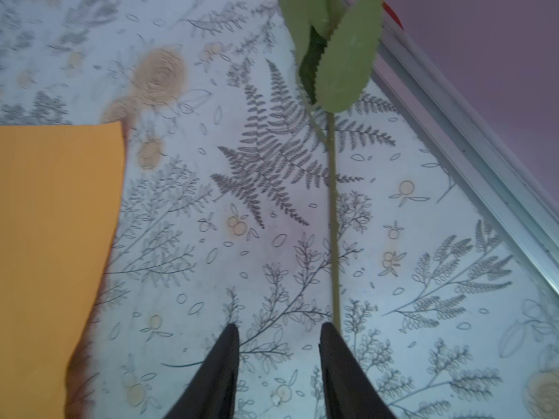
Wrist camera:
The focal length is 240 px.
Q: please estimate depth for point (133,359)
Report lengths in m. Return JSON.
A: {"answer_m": 0.153}
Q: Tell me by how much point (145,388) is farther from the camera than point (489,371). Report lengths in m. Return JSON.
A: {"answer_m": 0.023}
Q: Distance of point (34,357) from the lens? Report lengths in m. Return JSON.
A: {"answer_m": 0.156}
